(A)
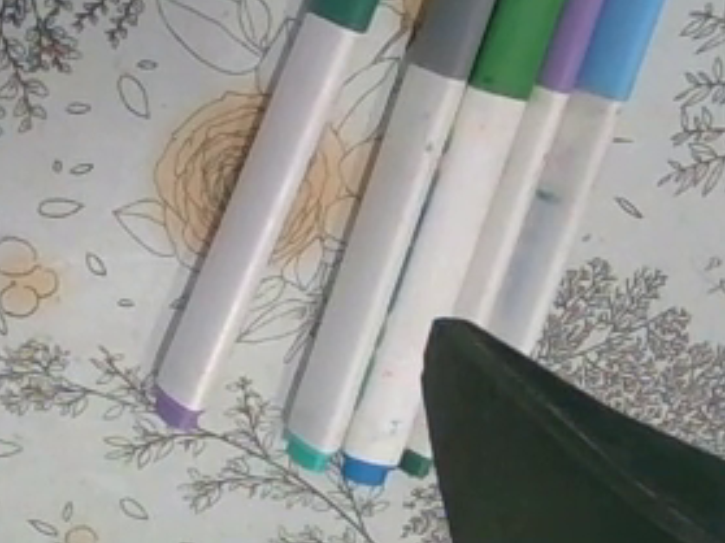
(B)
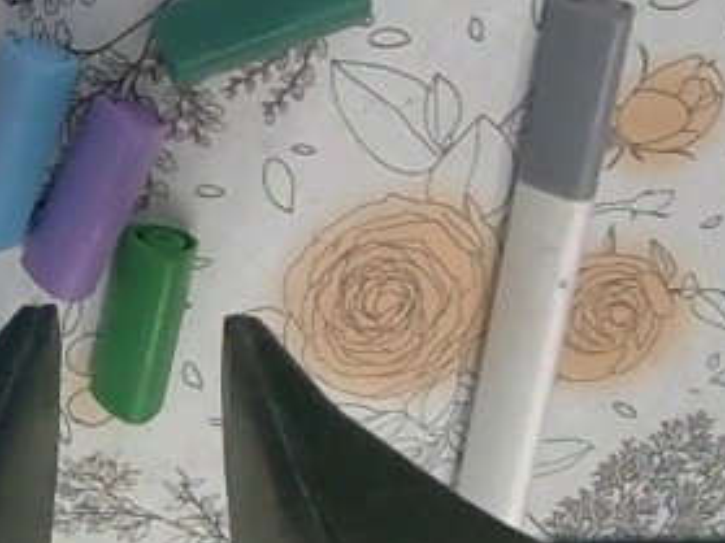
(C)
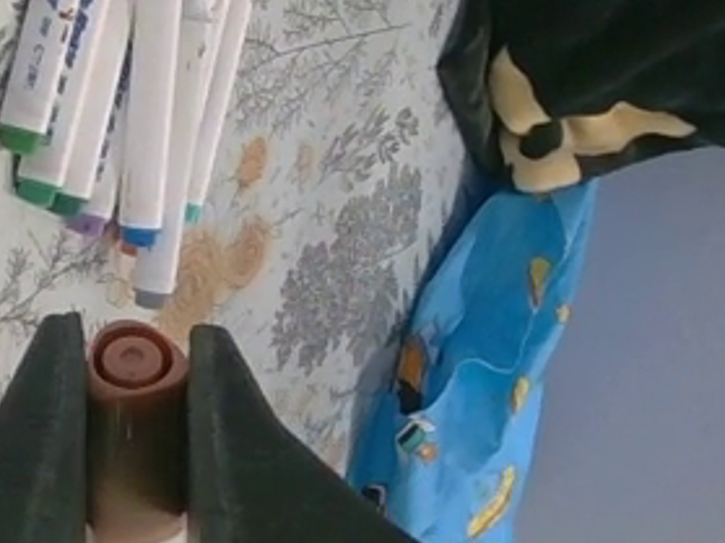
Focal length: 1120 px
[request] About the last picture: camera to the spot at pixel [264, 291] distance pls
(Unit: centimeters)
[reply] Approx. 46.8 centimeters.
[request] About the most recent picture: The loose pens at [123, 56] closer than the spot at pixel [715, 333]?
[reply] Yes.
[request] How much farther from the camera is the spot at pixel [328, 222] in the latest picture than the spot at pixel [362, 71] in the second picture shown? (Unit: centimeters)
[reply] 33.3 centimeters.
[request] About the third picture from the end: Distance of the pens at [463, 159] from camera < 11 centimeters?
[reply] No.
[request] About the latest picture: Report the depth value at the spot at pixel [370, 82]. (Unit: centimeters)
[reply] Approx. 50.9 centimeters.
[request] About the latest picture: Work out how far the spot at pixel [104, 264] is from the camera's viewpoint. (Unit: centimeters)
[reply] Approx. 35.7 centimeters.
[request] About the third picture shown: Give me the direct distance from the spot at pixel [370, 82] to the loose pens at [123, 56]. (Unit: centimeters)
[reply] Approx. 20.9 centimeters.
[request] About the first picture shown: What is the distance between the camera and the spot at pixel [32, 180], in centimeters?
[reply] Approx. 21.9 centimeters.
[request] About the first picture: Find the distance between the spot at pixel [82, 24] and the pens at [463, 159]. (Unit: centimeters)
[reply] Approx. 8.2 centimeters.
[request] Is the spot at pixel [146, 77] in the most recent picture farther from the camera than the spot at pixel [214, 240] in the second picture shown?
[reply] Yes.
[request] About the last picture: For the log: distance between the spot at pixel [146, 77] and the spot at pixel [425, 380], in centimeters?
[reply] Approx. 35.5 centimeters.
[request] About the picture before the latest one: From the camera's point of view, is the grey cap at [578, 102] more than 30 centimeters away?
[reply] No.
